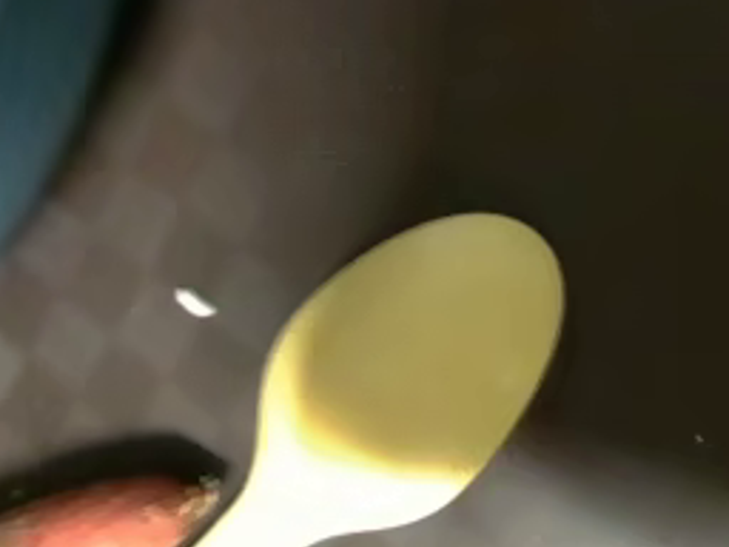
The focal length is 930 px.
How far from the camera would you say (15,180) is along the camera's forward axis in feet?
0.430

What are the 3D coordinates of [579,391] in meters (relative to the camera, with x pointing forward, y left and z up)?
(0.127, -0.030, -0.017)

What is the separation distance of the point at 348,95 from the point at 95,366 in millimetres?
63

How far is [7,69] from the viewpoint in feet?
0.373

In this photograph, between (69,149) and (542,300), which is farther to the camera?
(69,149)

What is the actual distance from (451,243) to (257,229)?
3.3cm

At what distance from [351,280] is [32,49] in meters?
0.052

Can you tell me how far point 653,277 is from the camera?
0.405 ft

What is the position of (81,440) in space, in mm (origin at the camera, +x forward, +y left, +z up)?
(160, 47, -28)

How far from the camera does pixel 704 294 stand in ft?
0.397

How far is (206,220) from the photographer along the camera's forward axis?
0.492 feet

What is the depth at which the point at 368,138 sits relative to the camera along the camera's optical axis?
0.139 m

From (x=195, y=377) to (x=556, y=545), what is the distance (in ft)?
0.206

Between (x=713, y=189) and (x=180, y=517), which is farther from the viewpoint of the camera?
(x=180, y=517)

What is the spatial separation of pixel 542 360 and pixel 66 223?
8.5cm

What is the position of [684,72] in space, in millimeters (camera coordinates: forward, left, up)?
(122, -43, 27)

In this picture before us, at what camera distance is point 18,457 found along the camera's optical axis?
165 mm

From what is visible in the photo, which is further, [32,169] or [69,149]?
[69,149]

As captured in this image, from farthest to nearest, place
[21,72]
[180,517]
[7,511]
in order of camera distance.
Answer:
[7,511] > [180,517] > [21,72]

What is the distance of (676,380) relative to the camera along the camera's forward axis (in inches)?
4.82

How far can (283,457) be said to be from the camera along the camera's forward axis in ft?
0.446

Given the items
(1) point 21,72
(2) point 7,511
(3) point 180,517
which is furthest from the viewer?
(2) point 7,511
